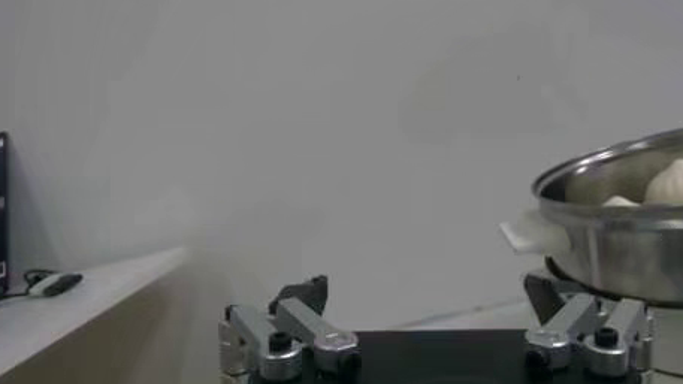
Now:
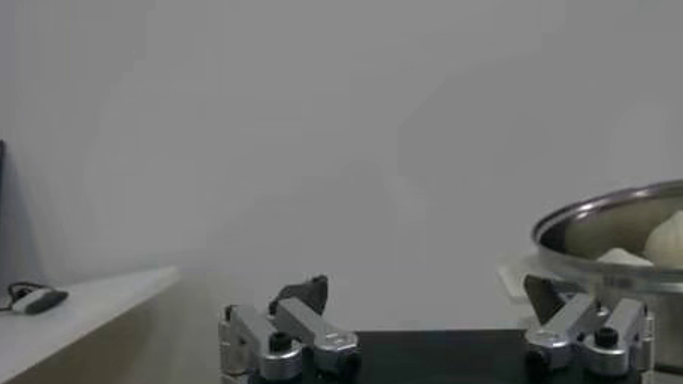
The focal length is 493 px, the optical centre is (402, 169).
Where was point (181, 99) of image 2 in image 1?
[178, 80]
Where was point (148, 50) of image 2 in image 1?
[141, 32]
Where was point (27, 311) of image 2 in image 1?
[44, 294]
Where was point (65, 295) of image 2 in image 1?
[79, 277]
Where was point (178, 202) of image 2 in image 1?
[182, 183]
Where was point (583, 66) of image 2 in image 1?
[577, 23]
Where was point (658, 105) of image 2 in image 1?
[653, 58]
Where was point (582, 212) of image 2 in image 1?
[581, 167]
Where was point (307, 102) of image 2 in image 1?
[303, 76]
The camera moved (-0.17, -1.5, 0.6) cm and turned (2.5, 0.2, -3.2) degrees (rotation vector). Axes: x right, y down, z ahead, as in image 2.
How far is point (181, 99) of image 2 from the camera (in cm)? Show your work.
Match in image 1: (178, 80)
Lens distortion: small
With the camera's turn undone = (178, 80) rotated by (-2.5, -0.2, 3.2) degrees = (182, 90)
Disparity in y = 90 − 99 = -9 px, too small to triangulate
Depth by eye ≈ 69.5 cm
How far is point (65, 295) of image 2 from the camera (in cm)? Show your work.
Match in image 1: (79, 277)
Lens distortion: small
With the camera's turn undone = (79, 277) rotated by (-2.5, -0.2, 3.2) degrees = (67, 281)
Disparity in y = 281 − 295 = -14 px
Pixels from centre = 281 − 169 = 112 px
Depth = (focal length × move down − pixels from centre × move ahead) ÷ disparity = (493 × (-1.5) − 112 × 0.6) ÷ (-14) = (-739.5 − 67.2) ÷ (-14) = -806.7 ÷ (-14) = 57.6 cm
